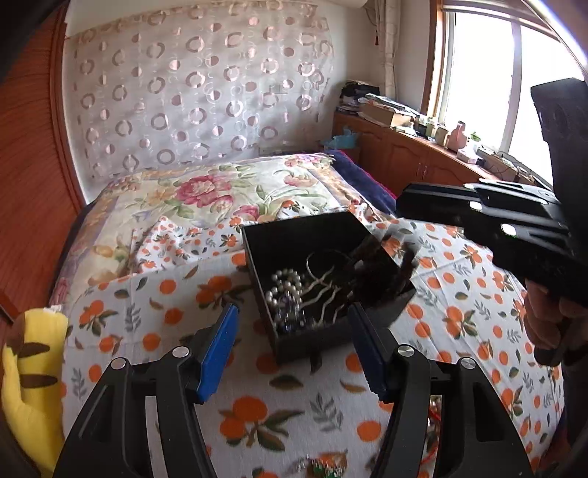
lens-to-point (435, 146) distance ... 117 centimeters
floral bedspread (x, y) ... (206, 191)
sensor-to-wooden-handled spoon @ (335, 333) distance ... not in this picture
black box pixel ... (304, 228)
circle-patterned curtain pixel ... (183, 92)
